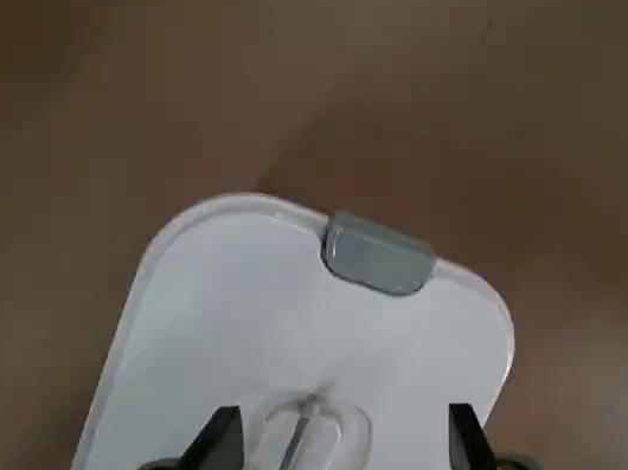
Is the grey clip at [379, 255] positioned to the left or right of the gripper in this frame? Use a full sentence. Compared with the jaws, the grey clip at [379, 255] is off to the right.
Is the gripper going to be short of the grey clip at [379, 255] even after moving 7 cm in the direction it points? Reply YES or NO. YES
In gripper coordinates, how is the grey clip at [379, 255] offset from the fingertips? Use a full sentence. Measured from the fingertips in the gripper's frame, the grey clip at [379, 255] lies 1.1 cm to the right, 4.2 cm up and 10.9 cm forward.
